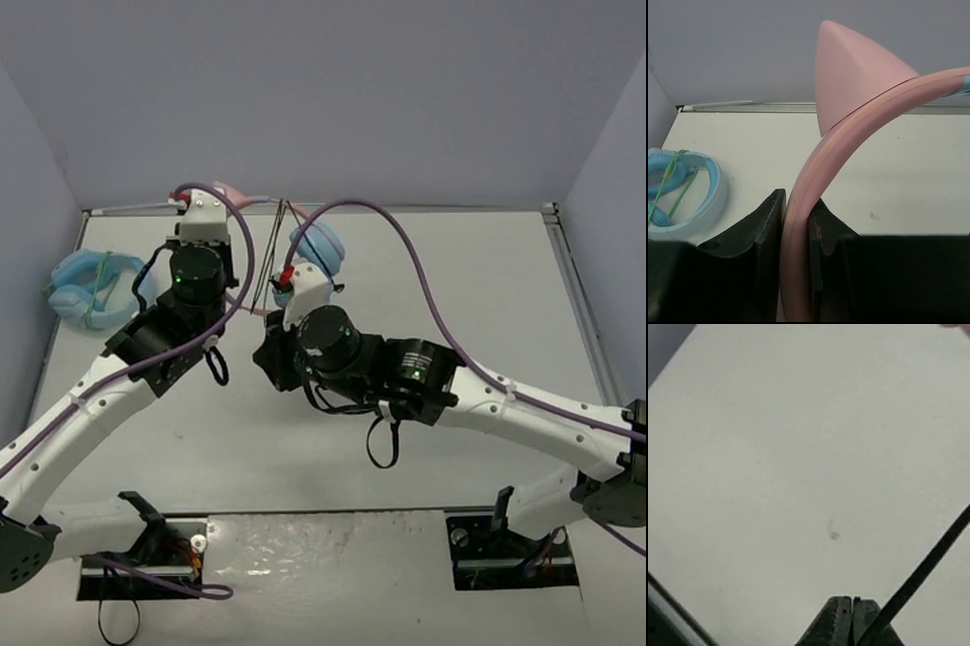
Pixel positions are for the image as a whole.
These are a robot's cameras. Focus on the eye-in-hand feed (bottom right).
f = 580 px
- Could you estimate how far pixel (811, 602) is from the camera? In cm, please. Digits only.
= 47.7
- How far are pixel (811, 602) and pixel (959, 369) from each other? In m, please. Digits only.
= 0.232
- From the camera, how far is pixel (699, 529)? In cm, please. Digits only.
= 55.1
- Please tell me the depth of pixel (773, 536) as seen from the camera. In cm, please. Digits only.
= 51.4
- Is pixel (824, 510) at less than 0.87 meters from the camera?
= yes
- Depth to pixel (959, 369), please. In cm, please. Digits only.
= 48.9
